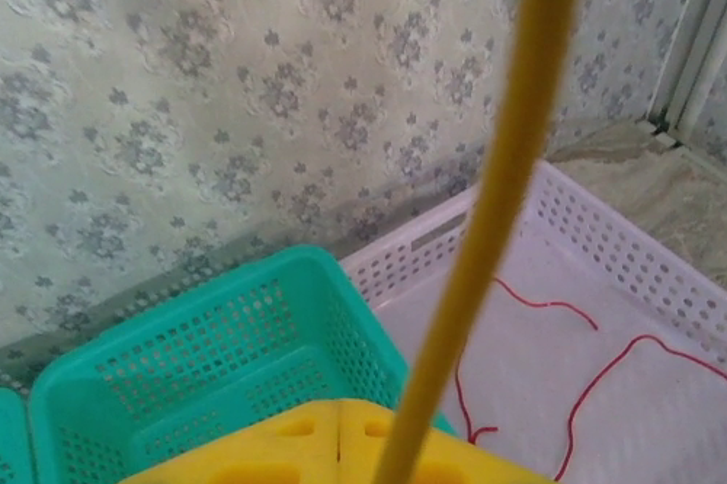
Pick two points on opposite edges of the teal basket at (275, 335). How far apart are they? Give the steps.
True span ≈ 26.2 cm
Opposite edges: (36, 461), (371, 313)
Apparent span = √((371 − 36)² + (461 − 313)²) = 366 px
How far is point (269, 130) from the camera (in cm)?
46.5
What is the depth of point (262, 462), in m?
0.071
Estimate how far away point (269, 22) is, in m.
0.405
